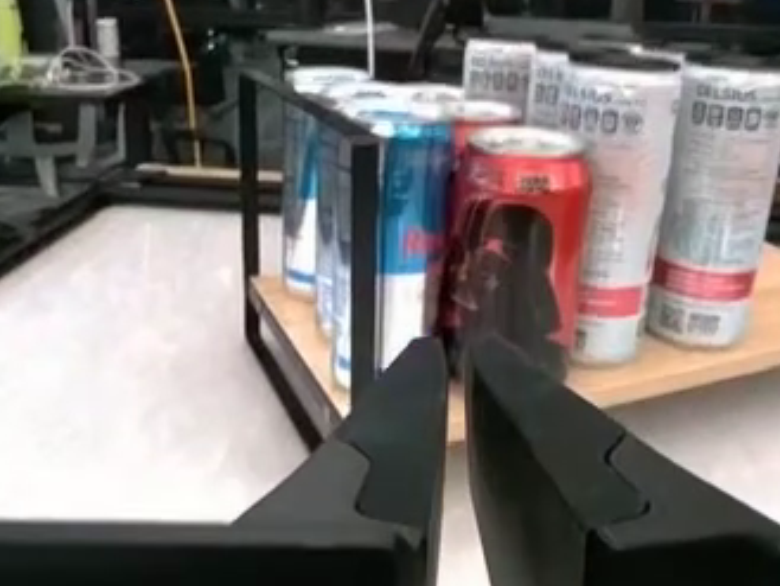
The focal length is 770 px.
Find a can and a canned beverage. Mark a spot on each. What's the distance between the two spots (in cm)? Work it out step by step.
Can: pixel (736, 93), depth ≈ 38.0 cm
Canned beverage: pixel (525, 181), depth ≈ 32.7 cm
Gap across the image ≈ 12.5 cm
Depth gap = 38.0 − 32.7 = 5.3 cm
Total distance = √(gap across the image² + depth gap²) = √(12.5² + 5.3²) = 13.6 cm
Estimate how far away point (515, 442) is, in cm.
7.6
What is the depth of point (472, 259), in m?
0.345
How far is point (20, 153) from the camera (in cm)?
283.6
